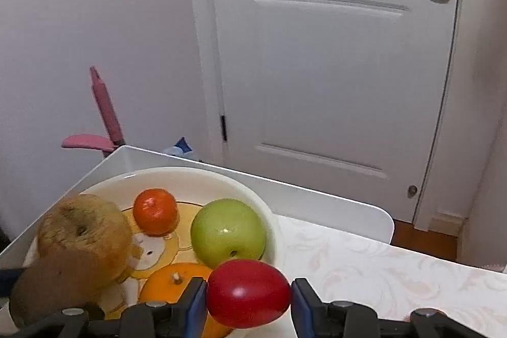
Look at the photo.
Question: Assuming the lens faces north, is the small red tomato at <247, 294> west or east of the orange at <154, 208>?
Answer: east

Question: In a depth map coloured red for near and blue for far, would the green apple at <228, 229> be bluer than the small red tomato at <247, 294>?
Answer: yes

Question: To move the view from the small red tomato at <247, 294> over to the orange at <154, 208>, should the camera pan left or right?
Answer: left

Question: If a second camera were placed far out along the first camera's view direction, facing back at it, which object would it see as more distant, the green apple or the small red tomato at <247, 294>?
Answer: the small red tomato

